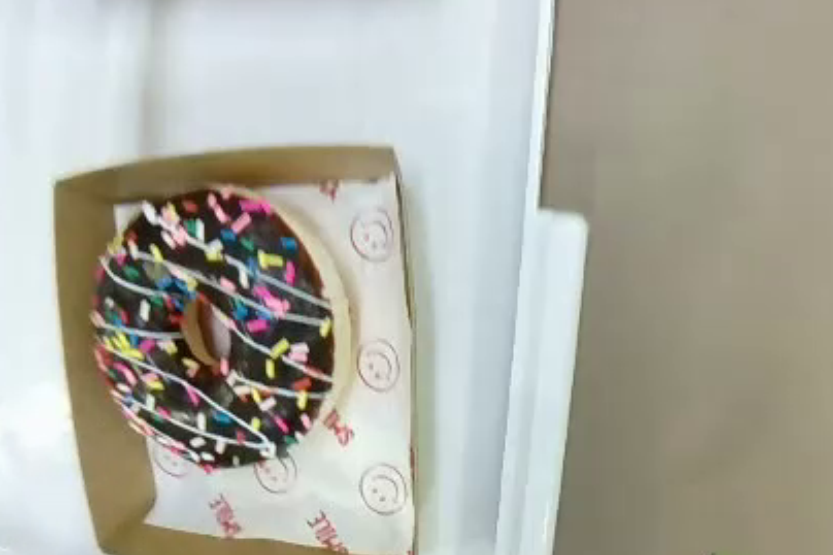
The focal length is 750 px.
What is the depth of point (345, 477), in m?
0.261
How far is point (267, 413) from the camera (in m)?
0.224
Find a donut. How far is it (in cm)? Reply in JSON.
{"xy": [213, 254], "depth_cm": 21.4}
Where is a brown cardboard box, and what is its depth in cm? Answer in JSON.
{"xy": [112, 450], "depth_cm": 26.2}
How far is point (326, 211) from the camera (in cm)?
23.8
